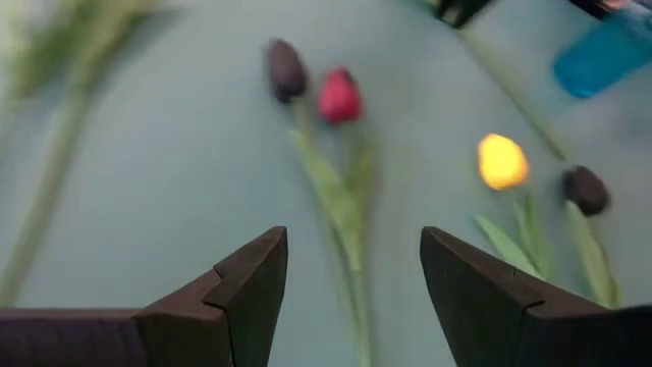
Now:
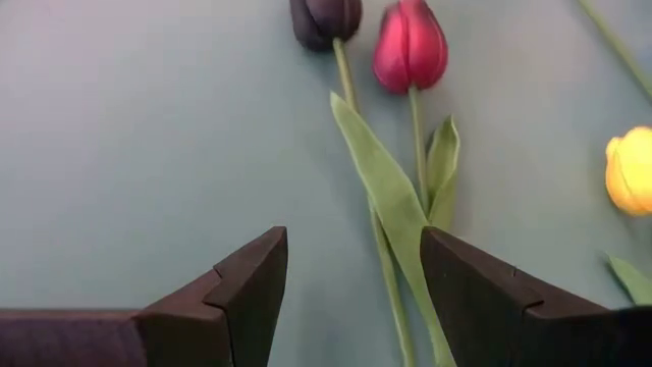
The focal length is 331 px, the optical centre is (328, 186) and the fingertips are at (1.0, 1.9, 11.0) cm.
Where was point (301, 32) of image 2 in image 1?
[273, 90]
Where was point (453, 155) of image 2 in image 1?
[370, 159]
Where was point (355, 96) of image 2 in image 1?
[308, 128]
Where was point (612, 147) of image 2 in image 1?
[480, 147]
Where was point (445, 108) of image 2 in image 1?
[368, 128]
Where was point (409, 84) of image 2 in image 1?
[338, 119]
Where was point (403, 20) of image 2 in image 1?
[333, 83]
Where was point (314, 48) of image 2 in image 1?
[282, 100]
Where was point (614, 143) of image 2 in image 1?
[481, 144]
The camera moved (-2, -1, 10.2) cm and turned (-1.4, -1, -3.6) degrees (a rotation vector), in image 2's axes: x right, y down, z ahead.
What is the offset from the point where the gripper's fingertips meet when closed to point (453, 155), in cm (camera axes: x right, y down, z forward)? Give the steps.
Same point in image 1: (370, 159)
Lens distortion: small
Without the rotation = (370, 159) rotated by (1.4, 1, 3.6) degrees = (378, 154)
Parallax in x = 378 − 453 = -75 px
Pixels from centre = 378 − 328 = 50 px
Depth = (focal length × move right − pixels from centre × move ahead) / parallax = (331 × (-2) − 50 × 10.2) / (-75) = (-662 − 510) / (-75) = -1172 / (-75) = 15.6 cm
Right of the camera = (x − centre x) × depth / focal length = (453 − 328) × 15.6 / 331 = 5.9 cm
Down from the camera = (y − centre y) × depth / focal length = (155 − 186) × 15.6 / 331 = -1.5 cm
From the fingertips = (right, down, depth) − fingertips = (5.9, -1.5, 15.6) − (1.0, 1.9, 11.0) = (4.9, -3.4, 4.6) cm
Between the fingers? no
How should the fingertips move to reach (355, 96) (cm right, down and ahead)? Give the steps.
Same point in image 1: (308, 128)
Lens distortion: small
Without the rotation = (308, 128) rotated by (1.4, 1, 3.6) degrees = (318, 119)
Parallax in x = 318 − 355 = -37 px
Pixels from centre = 318 − 328 = -10 px
Depth = (focal length × move right − pixels from centre × move ahead) / parallax = (331 × (-2) − (-10) × 10.2) / (-37) = (-662 − (-102)) / (-37) = -560 / (-37) = 15.1 cm
Right of the camera = (x − centre x) × depth / focal length = (355 − 328) × 15.1 / 331 = 1.2 cm
Down from the camera = (y − centre y) × depth / focal length = (96 − 186) × 15.1 / 331 = -4.1 cm
From the fingertips = (right, down, depth) − fingertips = (1.2, -4.1, 15.1) − (1.0, 1.9, 11.0) = (0.2, -6.0, 4.1) cm
Between the fingers? no
